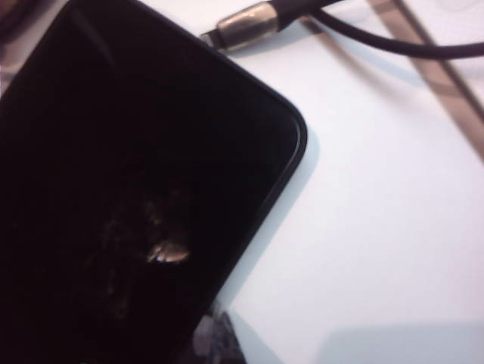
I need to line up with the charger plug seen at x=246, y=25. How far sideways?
Right 8mm.

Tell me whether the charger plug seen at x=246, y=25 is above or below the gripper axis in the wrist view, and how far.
Up 66mm.

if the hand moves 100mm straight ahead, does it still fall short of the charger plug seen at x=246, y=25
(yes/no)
No.

